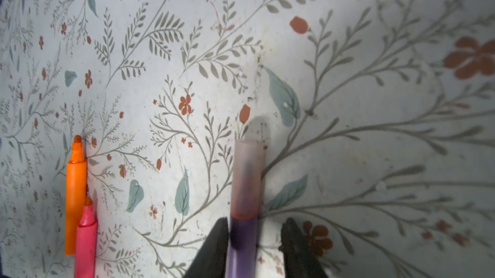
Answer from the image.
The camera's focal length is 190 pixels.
Would nudging the orange pen at 76,166 a little to the left in the camera's view make the gap between the orange pen at 76,166 and the gripper smaller or larger?
Answer:
larger
If objects were handed over in order from the top of the image to the bottom, which of the pink pen at 86,234 or the orange pen at 76,166 would be handed over first?
Answer:
the orange pen
Suppose the left side of the image were blacked out. Would the pink pen at 86,234 be hidden?
Answer:
yes
Which side edge, right or left, could the orange pen at 76,166 reach only after the longer sideways trip?
Answer:
right
Is pulling the translucent pinkish pen cap at 246,166 to the right in the photo a way to move it away from the pink pen at 86,234?
Answer:
yes
